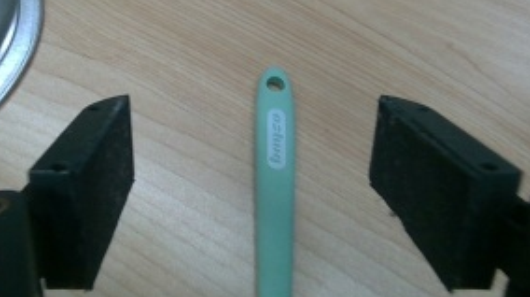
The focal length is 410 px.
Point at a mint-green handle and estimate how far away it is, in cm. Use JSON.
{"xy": [273, 99], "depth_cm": 16.0}
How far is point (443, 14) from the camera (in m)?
0.199
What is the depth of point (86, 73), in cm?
17.2
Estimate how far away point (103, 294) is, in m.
0.132
